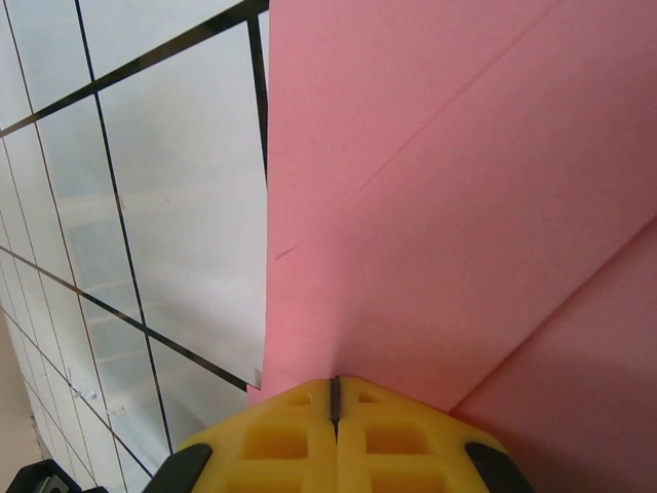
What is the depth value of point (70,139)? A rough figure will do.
19 cm
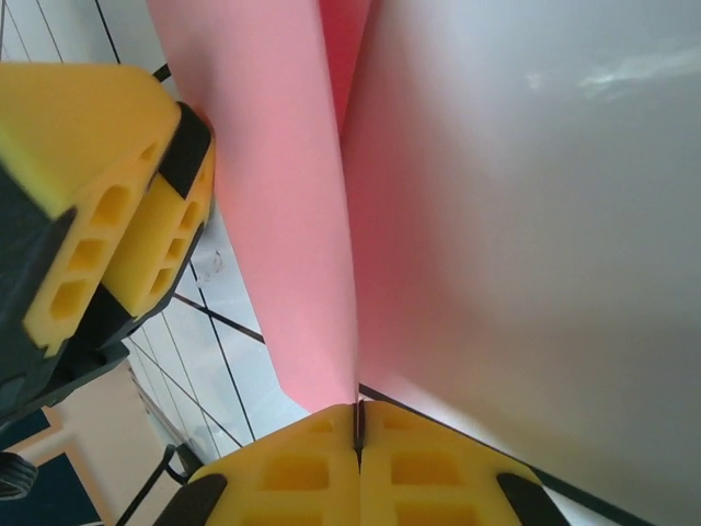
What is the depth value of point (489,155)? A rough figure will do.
7 cm
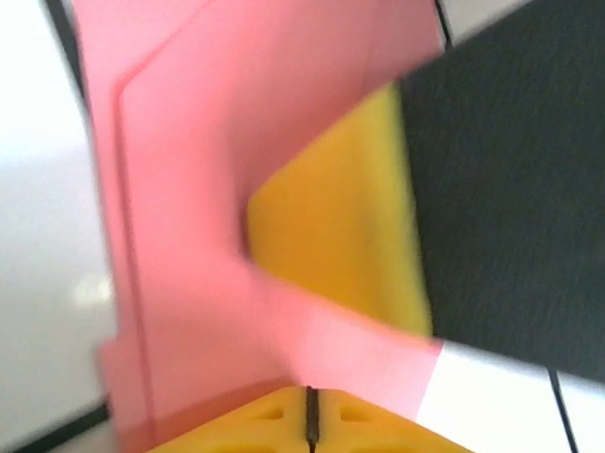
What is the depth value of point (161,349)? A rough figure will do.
8 cm
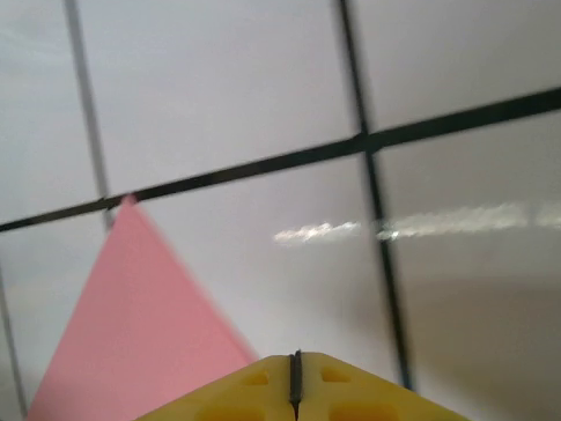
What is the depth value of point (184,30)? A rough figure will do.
13 cm
